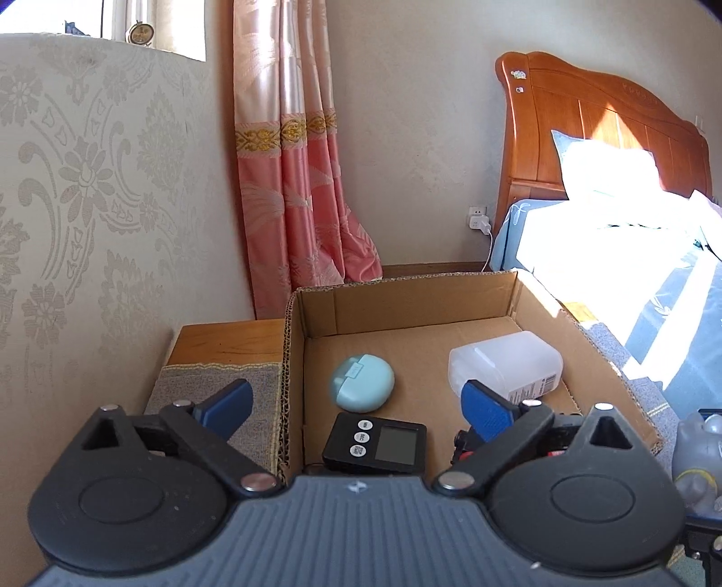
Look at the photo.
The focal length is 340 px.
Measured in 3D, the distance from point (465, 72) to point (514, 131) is 12.2 inches.
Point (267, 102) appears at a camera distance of 22.8 inches.
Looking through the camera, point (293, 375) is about 9.8 inches away.
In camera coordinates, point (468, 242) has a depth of 57.7 inches.
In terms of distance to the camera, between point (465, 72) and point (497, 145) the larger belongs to point (497, 145).
